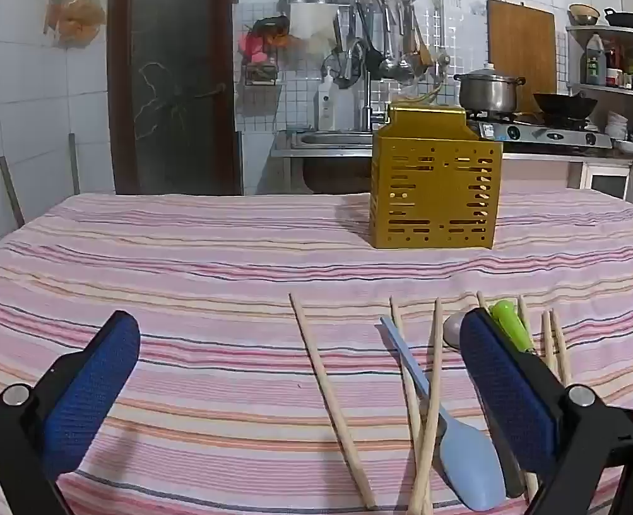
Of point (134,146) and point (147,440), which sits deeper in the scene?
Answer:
point (134,146)
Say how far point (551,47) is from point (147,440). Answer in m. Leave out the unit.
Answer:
2.24
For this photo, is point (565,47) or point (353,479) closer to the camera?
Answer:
point (353,479)
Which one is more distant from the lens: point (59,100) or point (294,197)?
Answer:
point (59,100)
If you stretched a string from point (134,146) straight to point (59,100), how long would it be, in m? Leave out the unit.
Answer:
0.47
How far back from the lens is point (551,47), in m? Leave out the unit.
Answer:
1.56
